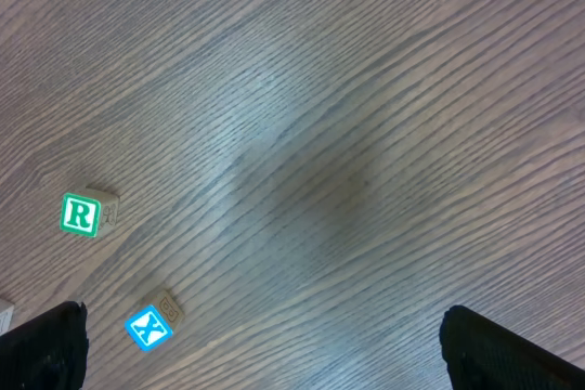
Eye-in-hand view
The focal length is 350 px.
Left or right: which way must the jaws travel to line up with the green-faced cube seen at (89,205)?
Left.
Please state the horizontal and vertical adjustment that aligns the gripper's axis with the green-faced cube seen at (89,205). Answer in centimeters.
Left 14.1 cm, then down 4.8 cm.
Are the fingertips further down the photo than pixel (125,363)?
No.
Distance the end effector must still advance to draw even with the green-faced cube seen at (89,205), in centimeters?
Roughly 16.6 cm.
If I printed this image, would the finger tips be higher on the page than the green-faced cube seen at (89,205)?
No.
